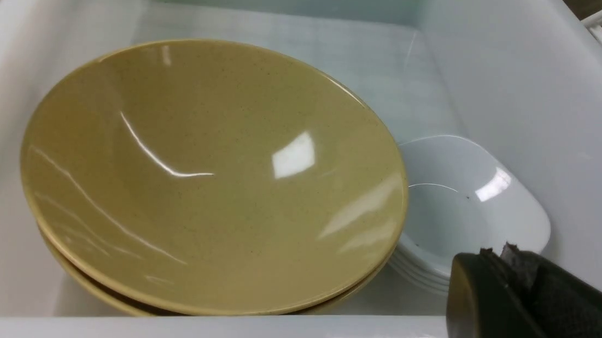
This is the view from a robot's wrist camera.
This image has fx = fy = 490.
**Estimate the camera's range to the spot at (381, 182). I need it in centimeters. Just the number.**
31.4

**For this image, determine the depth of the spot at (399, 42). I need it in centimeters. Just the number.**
59.8

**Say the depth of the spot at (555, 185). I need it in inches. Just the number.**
14.5

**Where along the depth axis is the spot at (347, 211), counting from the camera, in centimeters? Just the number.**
32.0

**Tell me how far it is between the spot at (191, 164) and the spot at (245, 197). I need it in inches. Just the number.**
1.8

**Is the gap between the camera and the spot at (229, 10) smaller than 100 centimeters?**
Yes

